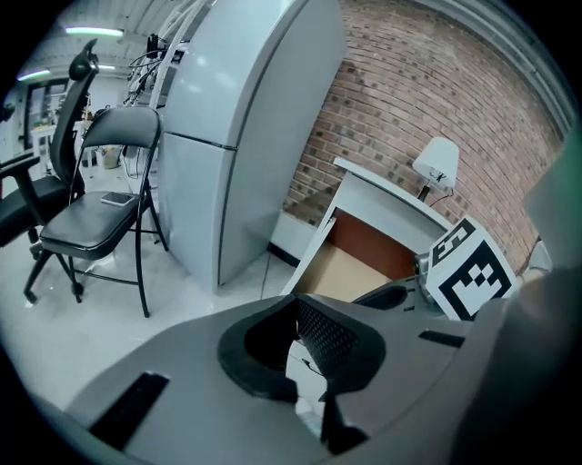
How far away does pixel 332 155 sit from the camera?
717 mm

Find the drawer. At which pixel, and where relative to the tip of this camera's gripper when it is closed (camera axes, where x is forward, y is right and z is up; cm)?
(340,273), offset (23.3, 12.1, -6.4)

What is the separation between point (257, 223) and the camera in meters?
0.70

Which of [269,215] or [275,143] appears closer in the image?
[275,143]

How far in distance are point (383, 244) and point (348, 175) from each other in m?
0.19

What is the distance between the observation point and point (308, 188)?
33.00 inches

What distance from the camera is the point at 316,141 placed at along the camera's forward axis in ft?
2.37

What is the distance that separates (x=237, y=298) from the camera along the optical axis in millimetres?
650

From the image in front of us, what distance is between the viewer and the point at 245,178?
43.9 cm

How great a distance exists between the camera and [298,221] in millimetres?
926

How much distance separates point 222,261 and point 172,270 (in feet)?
1.20

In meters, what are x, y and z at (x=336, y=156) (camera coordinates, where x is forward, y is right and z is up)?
(0.710, 0.253, 0.417)

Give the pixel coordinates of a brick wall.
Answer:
(409, 91)

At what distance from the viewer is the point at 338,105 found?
598 mm

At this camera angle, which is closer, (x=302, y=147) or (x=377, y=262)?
(x=377, y=262)

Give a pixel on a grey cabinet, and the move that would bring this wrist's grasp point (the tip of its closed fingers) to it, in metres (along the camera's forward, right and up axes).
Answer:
[237, 136], offset (0.201, -0.151, 0.301)

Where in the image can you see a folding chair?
(100, 218)

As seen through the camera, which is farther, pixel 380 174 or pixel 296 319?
pixel 380 174

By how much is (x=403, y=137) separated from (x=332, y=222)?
0.72 metres

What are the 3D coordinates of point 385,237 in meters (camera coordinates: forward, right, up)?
(0.285, 0.218, -0.018)

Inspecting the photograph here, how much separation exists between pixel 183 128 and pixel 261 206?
44.6cm
